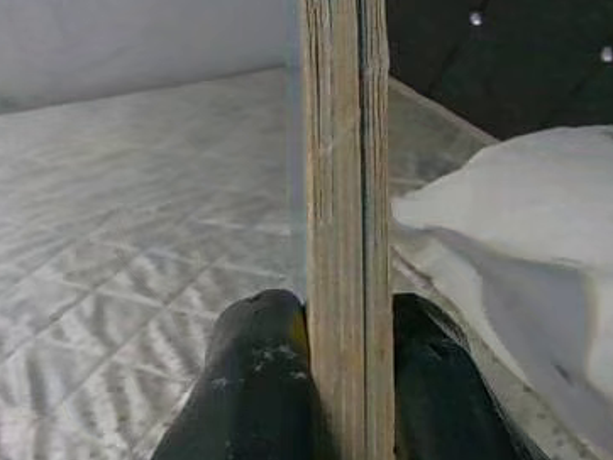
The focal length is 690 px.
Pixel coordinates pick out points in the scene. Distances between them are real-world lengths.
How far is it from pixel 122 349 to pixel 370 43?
627 mm

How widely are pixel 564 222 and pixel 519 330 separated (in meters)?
0.098

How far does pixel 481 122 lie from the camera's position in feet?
3.554

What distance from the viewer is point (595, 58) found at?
2.814 ft

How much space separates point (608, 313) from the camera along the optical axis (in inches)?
19.82

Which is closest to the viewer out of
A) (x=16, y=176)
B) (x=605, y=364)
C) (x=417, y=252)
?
(x=605, y=364)

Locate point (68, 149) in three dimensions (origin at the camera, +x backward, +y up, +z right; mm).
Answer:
(-1086, 126, -376)

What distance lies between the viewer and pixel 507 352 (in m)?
0.616

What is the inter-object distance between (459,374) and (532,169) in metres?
0.630

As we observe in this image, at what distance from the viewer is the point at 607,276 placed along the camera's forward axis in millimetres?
523

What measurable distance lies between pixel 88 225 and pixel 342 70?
0.845 metres

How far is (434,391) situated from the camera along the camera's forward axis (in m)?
0.067

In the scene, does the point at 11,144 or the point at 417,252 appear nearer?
the point at 417,252

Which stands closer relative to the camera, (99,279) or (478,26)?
(99,279)

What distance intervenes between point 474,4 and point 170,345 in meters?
0.694

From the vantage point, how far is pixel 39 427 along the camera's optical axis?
22.63 inches

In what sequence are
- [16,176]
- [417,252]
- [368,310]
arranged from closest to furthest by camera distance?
[368,310] → [417,252] → [16,176]

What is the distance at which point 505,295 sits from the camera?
59.5 centimetres

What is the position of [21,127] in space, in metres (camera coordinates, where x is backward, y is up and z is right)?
(-1.175, 0.174, -0.488)

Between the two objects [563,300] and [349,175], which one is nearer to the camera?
[349,175]

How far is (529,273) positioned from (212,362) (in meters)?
0.532

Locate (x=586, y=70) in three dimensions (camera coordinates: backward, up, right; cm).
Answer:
(-87.2, 19.5, 34.4)

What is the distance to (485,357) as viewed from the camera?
25.37 inches
